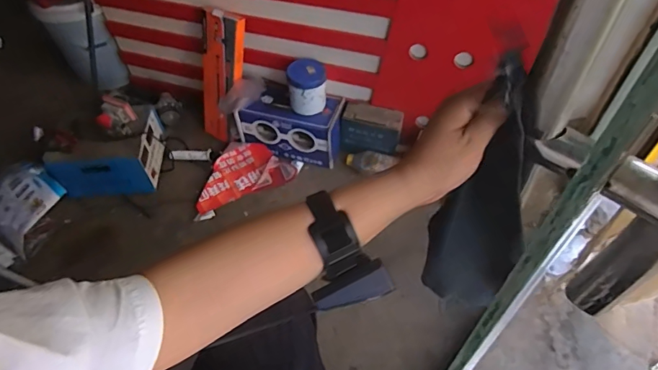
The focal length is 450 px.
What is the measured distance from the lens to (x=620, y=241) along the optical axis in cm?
38.6

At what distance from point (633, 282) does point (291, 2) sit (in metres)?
1.126

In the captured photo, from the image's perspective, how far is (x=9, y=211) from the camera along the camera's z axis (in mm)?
1245

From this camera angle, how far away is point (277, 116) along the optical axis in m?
1.442

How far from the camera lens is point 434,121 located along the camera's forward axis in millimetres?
390

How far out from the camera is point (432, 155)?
0.385 m

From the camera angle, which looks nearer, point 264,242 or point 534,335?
point 264,242

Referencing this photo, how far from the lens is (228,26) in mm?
1346

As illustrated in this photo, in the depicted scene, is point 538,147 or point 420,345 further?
point 420,345

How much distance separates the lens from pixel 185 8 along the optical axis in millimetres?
1404

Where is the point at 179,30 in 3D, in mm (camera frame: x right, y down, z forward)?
(-503, -518, 1500)

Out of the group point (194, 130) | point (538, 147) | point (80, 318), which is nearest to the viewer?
point (80, 318)

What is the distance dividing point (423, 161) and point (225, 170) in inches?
47.46

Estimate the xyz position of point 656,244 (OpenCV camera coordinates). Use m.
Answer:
(0.253, 0.046, 0.357)

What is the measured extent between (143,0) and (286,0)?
514mm

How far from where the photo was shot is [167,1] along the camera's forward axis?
1403 millimetres

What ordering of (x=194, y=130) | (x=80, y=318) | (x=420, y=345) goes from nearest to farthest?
(x=80, y=318)
(x=420, y=345)
(x=194, y=130)

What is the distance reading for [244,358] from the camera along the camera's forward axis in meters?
0.616

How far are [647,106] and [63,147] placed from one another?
149.2 centimetres

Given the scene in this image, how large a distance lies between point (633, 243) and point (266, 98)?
4.012ft

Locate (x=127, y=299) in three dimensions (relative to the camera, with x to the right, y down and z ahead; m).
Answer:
(-0.142, 0.081, 0.318)

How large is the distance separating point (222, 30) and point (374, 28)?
18.28 inches

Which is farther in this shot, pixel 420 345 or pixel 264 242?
pixel 420 345
